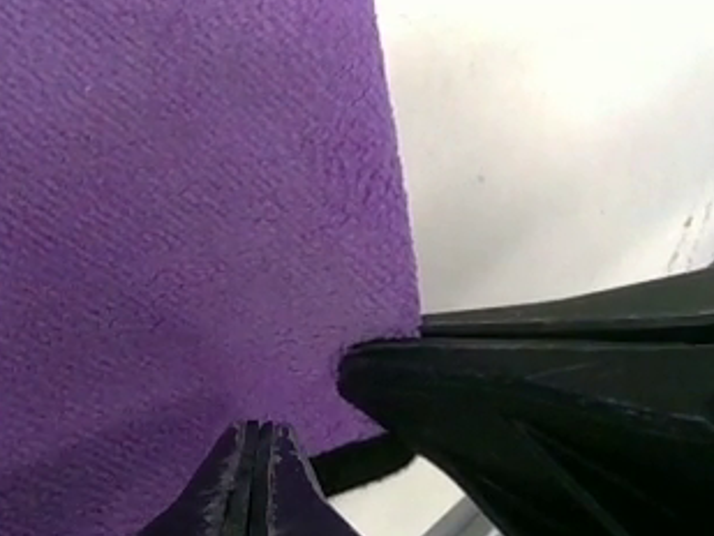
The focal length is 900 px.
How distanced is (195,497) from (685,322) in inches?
3.13

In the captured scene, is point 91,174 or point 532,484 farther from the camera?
point 532,484

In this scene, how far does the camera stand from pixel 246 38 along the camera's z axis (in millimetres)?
150

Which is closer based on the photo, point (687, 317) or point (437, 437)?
point (687, 317)

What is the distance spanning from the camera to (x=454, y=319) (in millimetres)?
172

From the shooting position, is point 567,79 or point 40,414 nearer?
point 40,414

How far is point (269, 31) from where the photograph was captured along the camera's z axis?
0.497 feet

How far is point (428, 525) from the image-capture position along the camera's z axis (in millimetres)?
269

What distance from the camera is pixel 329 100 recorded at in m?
0.160

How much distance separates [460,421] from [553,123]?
167 mm

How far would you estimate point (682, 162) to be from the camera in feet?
1.319

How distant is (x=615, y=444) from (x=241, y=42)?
0.292ft

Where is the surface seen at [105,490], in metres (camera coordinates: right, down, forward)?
(-0.046, 0.041, 0.161)

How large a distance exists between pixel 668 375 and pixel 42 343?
0.099m

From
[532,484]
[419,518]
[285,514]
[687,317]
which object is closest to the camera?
[285,514]

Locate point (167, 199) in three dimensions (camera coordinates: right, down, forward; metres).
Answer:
(-0.032, -0.011, 0.150)

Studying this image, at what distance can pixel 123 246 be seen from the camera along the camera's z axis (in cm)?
15.0

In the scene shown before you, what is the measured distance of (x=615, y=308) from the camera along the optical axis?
0.151 meters

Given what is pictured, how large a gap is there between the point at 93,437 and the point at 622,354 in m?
0.091

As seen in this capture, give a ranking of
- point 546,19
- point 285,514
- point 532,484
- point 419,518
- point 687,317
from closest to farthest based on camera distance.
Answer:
point 285,514, point 687,317, point 532,484, point 419,518, point 546,19

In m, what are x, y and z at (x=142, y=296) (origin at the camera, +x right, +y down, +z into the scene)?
(-0.038, 0.005, 0.156)

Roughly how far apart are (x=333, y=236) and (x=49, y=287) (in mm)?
52

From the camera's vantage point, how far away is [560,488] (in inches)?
6.25
